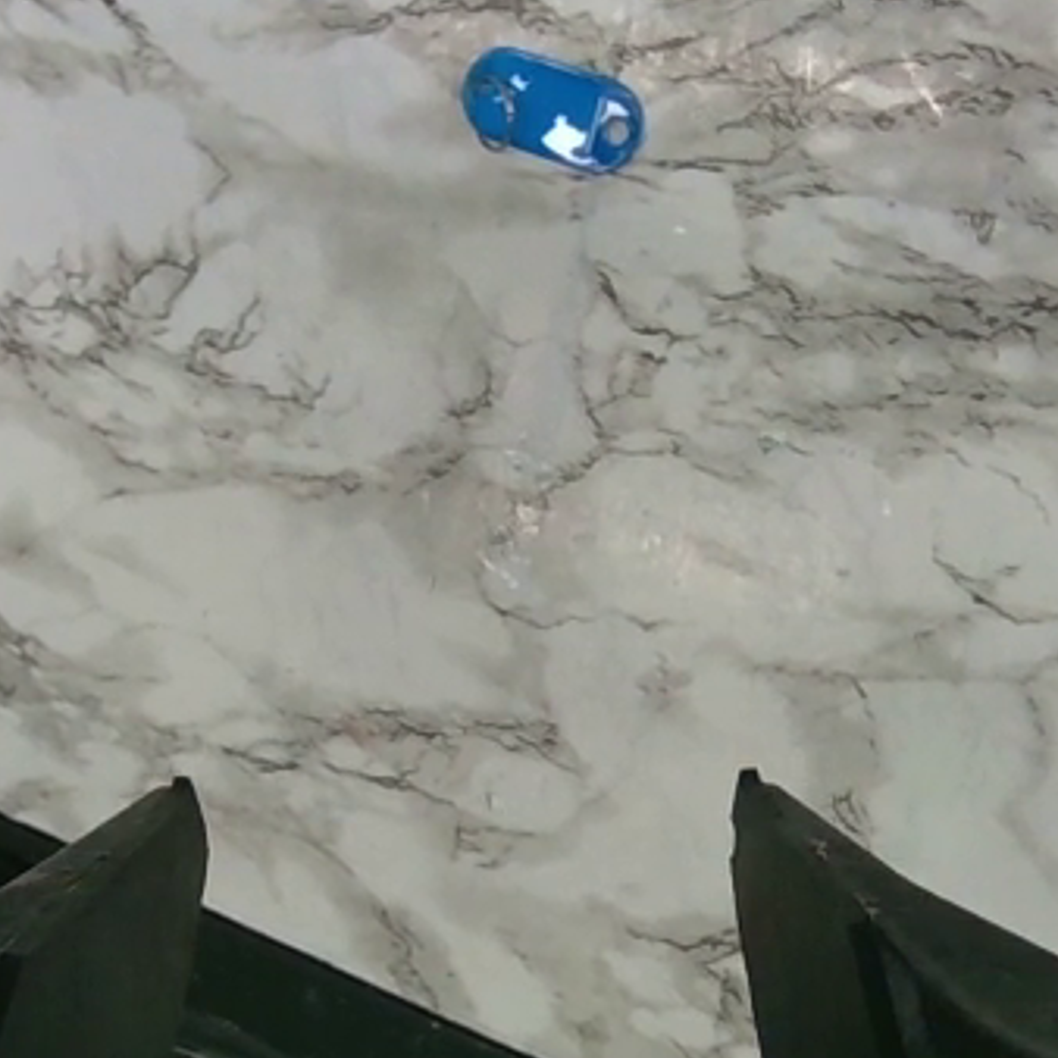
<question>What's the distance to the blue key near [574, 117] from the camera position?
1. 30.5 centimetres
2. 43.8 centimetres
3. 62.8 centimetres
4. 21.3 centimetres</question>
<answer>1. 30.5 centimetres</answer>
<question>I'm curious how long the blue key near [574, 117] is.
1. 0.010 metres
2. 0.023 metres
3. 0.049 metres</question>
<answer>3. 0.049 metres</answer>
